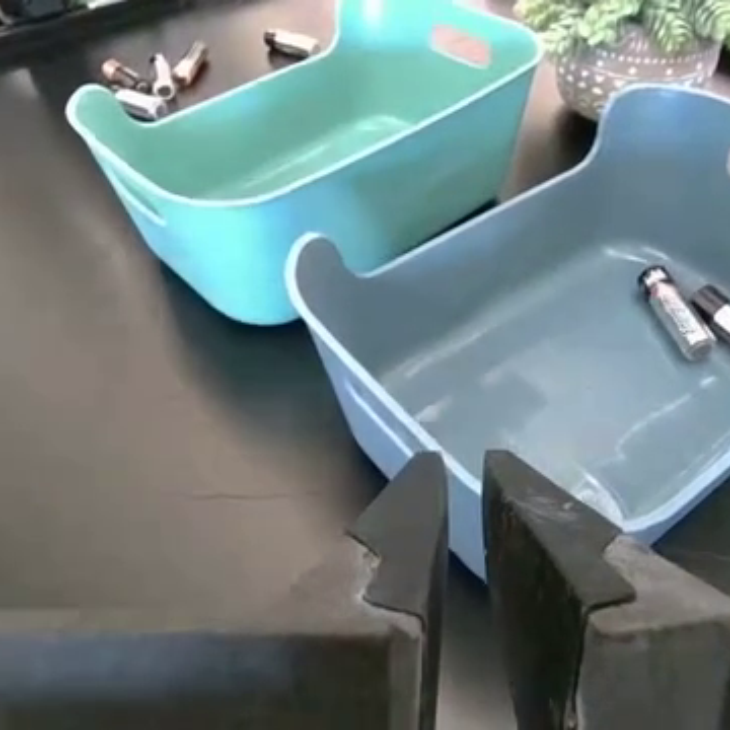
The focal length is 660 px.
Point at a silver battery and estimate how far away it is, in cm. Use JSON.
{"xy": [678, 317], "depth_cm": 28.0}
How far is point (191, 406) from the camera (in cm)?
27.8
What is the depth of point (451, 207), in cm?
32.8
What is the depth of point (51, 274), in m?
0.342
